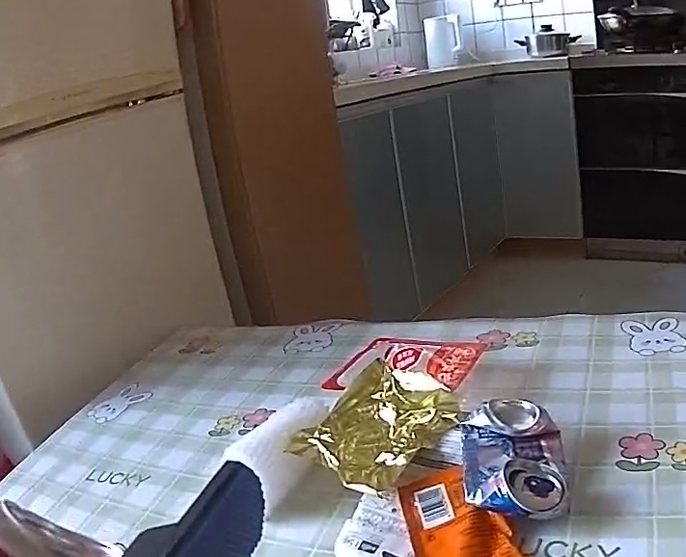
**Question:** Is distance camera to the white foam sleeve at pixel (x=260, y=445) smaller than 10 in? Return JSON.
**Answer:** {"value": false}

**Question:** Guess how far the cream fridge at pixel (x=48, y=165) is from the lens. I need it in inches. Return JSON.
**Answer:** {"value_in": 31.4}

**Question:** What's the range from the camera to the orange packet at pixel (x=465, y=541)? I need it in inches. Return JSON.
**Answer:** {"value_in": 15.5}

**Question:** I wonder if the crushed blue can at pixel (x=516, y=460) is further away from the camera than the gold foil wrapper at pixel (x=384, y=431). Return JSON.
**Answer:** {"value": false}

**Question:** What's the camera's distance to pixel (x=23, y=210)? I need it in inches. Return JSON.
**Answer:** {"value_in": 30.4}

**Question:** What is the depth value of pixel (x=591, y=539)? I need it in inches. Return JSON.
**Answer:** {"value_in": 14.9}

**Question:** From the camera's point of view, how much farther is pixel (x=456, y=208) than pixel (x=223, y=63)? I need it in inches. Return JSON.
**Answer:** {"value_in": 38.4}

